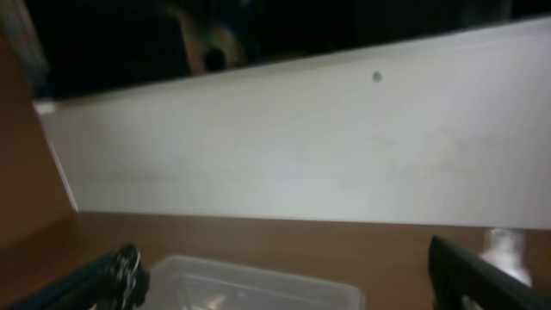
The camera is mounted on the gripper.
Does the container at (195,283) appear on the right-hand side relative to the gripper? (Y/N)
N.
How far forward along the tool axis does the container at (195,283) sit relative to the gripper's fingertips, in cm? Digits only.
25.0
